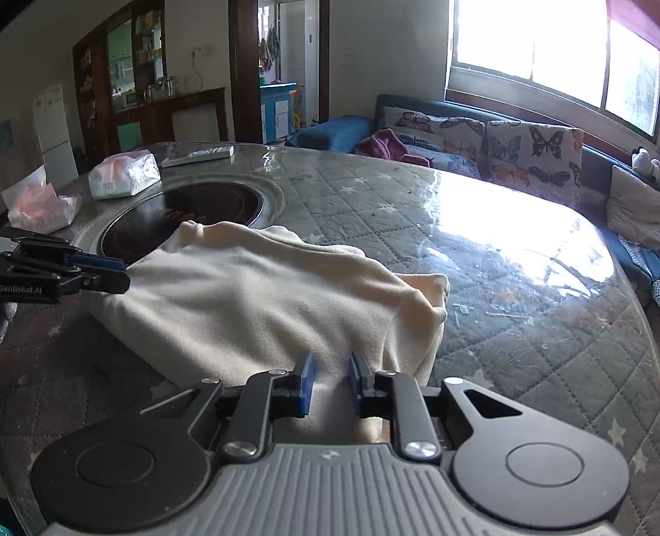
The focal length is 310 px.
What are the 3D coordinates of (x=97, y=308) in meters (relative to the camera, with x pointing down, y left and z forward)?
(0.017, 0.193, 0.201)

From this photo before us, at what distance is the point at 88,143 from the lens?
9.872 ft

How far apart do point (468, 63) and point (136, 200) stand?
2.65 metres

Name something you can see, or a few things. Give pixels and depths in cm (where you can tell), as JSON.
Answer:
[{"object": "cooktop", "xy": [182, 215], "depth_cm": 37.8}, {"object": "tissue pack", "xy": [124, 173], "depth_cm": 40.7}, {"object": "remote", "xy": [198, 155], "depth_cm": 55.8}, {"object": "glass-covered tabletop", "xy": [495, 256]}, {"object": "garment", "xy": [256, 297], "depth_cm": 18.1}, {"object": "plastic bag", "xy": [37, 206]}]

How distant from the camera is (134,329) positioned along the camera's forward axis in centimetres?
18.5

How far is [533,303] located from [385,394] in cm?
22.8

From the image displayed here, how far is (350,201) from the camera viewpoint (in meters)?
0.39

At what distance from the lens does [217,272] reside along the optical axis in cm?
22.7

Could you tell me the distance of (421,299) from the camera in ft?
0.59

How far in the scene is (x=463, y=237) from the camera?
327 millimetres

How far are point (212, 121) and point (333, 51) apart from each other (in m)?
1.20

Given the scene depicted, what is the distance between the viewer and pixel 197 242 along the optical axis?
279mm

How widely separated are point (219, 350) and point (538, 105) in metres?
2.70

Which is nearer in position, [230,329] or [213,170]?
[230,329]

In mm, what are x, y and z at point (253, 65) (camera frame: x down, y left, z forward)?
(-1834, 639, 1997)

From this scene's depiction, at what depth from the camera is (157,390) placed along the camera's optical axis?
0.536ft

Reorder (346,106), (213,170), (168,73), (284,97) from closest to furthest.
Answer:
(213,170)
(346,106)
(168,73)
(284,97)
